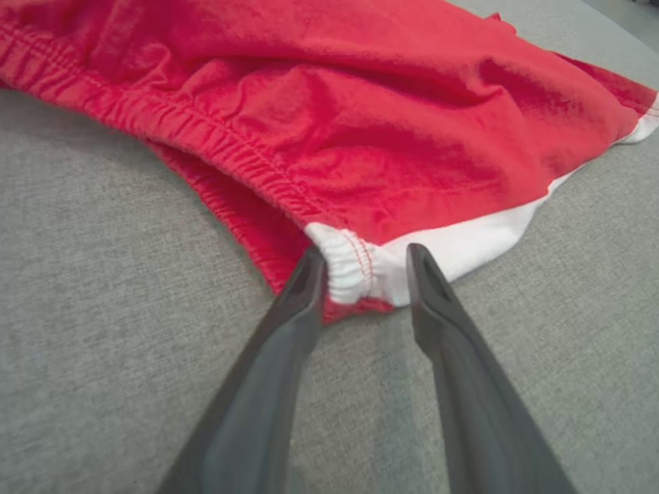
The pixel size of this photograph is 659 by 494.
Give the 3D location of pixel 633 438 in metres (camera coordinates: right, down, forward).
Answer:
(0.113, 0.072, 0.113)

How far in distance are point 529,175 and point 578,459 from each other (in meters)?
0.12

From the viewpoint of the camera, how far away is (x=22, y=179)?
116mm

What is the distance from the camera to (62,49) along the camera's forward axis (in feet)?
0.42

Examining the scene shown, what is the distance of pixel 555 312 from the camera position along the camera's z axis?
13.1 centimetres

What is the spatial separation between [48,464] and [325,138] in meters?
0.13

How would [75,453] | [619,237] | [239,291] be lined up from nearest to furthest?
1. [75,453]
2. [239,291]
3. [619,237]

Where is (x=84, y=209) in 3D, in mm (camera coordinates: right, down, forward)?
(-82, -13, 117)

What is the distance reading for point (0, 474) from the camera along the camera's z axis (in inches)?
3.22

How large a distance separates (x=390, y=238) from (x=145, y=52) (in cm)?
12.2

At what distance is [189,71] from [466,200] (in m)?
0.13

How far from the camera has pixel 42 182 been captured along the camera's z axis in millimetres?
117

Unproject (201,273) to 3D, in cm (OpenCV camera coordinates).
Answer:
(-4.3, 0.9, 11.6)

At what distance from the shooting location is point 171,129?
12.3 cm

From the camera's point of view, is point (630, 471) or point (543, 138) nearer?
point (630, 471)

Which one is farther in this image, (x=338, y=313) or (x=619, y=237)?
(x=619, y=237)

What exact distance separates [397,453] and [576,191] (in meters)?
0.16

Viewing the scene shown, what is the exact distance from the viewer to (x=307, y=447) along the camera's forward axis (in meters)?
0.10

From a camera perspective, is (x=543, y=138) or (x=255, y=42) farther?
(x=543, y=138)

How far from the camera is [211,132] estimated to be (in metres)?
0.12

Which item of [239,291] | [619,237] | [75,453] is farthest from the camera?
[619,237]

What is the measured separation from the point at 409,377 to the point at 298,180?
3.20 inches

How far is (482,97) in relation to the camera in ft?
0.50
